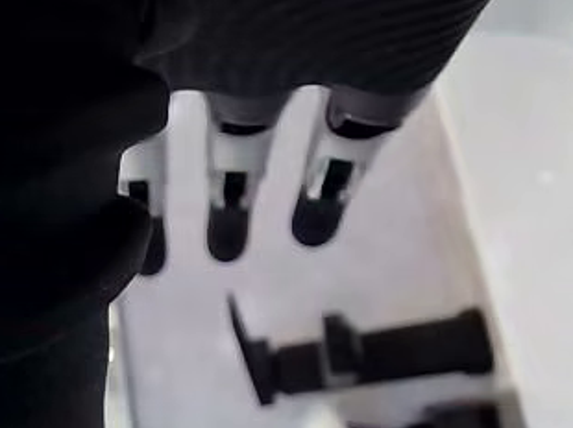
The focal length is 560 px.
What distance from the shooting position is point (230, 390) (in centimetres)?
47.6

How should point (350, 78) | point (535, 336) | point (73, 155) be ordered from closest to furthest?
point (73, 155)
point (350, 78)
point (535, 336)

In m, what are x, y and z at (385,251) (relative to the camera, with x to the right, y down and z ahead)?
(0.083, 0.033, 0.495)

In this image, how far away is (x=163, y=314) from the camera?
506mm

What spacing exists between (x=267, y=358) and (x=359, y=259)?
117mm

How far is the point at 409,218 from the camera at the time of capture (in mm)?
499

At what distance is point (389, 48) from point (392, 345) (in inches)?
14.43

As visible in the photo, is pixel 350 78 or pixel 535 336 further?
pixel 535 336

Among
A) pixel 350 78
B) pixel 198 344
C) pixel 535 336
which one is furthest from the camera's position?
pixel 198 344

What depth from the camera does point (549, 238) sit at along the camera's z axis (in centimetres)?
37.4

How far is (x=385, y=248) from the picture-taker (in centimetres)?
49.6

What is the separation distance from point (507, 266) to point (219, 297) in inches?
9.32

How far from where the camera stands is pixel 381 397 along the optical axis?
44.4 centimetres

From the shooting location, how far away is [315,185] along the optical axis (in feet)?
0.527

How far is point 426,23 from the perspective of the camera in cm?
9.1

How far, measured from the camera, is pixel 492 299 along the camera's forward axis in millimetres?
376

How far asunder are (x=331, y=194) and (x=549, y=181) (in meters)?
0.265

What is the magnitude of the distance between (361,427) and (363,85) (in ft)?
1.266

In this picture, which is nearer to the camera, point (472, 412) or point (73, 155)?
point (73, 155)

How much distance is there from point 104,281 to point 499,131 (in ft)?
1.238

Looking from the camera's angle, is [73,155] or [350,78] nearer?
[73,155]

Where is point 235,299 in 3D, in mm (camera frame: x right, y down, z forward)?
(-44, 77, 502)

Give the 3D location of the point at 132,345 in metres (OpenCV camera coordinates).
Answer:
(-0.143, 0.122, 0.500)
